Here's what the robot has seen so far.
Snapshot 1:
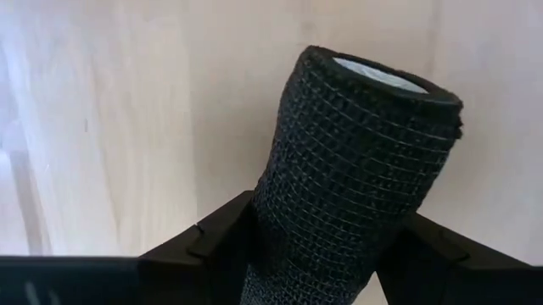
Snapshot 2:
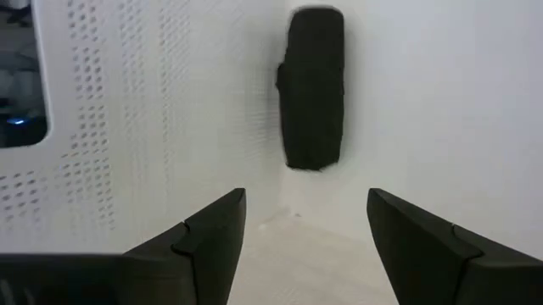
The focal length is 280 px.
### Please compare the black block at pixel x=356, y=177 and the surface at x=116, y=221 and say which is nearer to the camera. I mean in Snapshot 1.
The black block at pixel x=356, y=177.

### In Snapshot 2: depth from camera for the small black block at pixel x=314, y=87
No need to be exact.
7in.

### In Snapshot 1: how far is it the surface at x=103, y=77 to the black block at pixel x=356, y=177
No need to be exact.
5in.

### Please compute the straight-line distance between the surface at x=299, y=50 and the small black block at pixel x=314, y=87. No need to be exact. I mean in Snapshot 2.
1in.

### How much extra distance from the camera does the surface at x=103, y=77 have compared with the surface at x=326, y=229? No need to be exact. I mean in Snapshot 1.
2in.

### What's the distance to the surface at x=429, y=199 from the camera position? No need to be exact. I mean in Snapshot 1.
5in.

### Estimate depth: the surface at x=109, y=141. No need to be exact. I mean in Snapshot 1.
5in.

